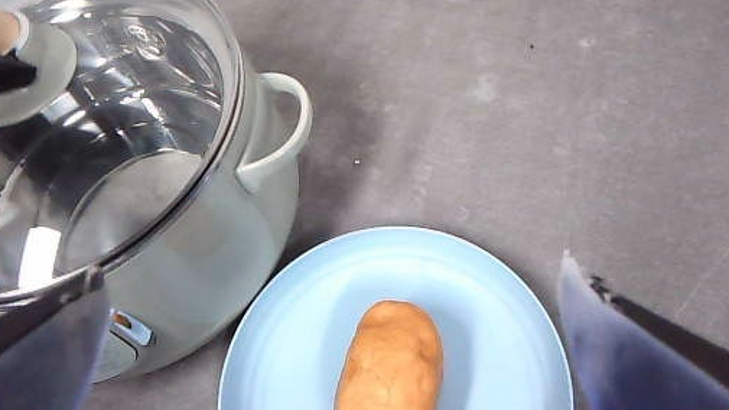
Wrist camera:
Which half of the frame is the better place to drop a tool that must not touch the pale-green steamer near (212, 236), right or left?
Answer: right
Would the pale-green steamer near (212, 236) have to move leftward in the image to sit directly above or below the brown potato near (389, 383)?
Answer: no
If objects were handed over in order from the top of the image to the bottom, which of the brown potato near (389, 383) or the pale-green steamer near (212, 236) would be handed over first?
Answer: the pale-green steamer
